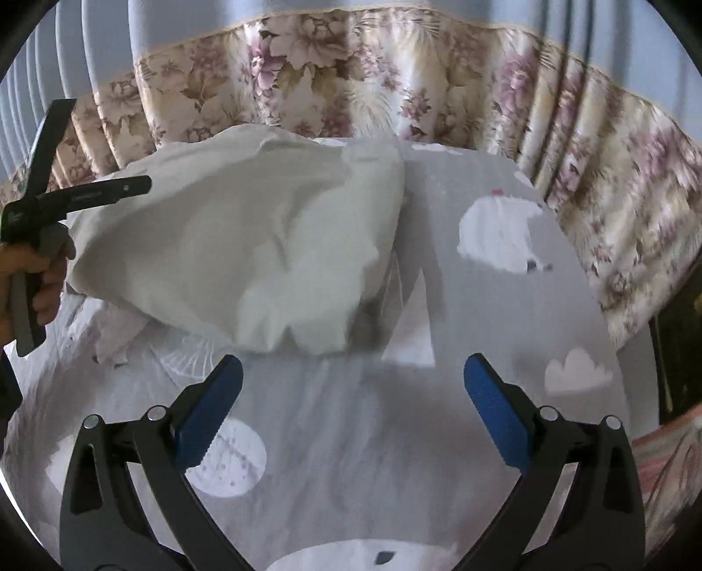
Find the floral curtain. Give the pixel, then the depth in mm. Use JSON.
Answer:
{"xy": [395, 79], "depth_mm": 355}

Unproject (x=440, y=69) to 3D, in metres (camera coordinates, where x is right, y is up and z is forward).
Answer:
(0.147, 0.354, 0.331)

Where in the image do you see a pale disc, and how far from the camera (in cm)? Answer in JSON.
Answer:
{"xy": [233, 461], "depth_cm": 11.8}

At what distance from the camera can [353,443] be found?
13.0cm

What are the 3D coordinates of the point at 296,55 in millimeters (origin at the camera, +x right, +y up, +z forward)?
(-97, 394, 340)

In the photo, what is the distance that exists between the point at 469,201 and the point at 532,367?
191 millimetres

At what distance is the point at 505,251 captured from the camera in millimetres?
222

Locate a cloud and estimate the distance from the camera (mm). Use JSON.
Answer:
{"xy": [577, 365], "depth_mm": 147}

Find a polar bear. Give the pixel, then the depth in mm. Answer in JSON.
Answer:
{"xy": [500, 237], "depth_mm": 234}

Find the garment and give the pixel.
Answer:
(246, 246)

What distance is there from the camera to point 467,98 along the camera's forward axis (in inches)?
16.26

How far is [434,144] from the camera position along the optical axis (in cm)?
37.9

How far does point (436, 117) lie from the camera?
1.345 feet

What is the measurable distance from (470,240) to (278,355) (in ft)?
0.621

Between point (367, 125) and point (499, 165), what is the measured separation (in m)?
0.266

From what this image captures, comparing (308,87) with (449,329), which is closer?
(449,329)

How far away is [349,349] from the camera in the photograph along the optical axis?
16.8cm

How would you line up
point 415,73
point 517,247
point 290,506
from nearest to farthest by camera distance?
point 290,506
point 517,247
point 415,73

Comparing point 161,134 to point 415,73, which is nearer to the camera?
point 415,73

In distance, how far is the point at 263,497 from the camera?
105 mm

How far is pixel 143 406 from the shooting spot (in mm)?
132
